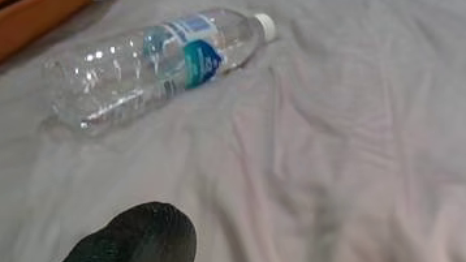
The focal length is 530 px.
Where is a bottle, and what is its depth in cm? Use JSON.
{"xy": [155, 63], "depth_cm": 41.2}
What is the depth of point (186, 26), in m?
0.427
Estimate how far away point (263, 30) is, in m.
0.488
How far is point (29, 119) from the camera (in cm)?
38.9
